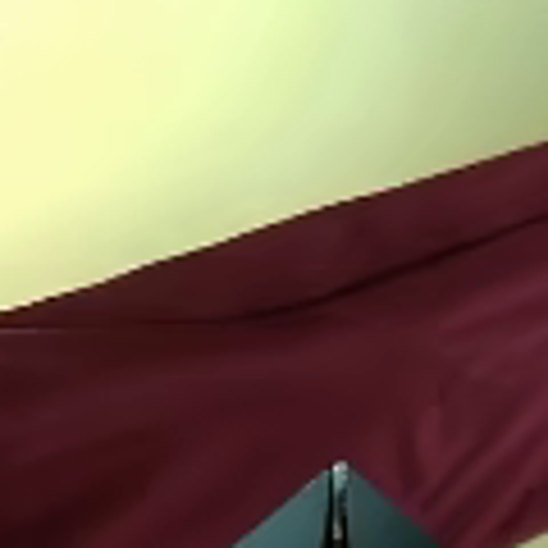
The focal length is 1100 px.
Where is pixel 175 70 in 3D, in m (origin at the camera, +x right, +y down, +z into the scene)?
(-0.027, -0.056, 0.312)

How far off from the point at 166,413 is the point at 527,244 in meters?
0.139

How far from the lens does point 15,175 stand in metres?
0.303

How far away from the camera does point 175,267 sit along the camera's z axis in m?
0.328

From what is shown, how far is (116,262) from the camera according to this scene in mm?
322

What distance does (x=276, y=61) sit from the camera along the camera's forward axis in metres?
0.324

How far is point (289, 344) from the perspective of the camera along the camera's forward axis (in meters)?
0.348

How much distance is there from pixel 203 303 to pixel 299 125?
0.199 ft

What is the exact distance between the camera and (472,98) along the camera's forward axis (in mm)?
356

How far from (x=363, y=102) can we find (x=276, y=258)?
0.054m

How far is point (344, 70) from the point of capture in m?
0.334

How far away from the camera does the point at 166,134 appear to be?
317 millimetres

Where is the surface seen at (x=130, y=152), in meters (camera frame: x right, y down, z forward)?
(-0.040, -0.034, 0.314)

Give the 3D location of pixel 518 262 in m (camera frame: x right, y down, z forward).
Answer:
(0.084, -0.004, 0.377)

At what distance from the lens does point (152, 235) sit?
0.324 m

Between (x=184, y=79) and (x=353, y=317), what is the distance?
0.311 ft

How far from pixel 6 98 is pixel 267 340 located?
0.107 meters
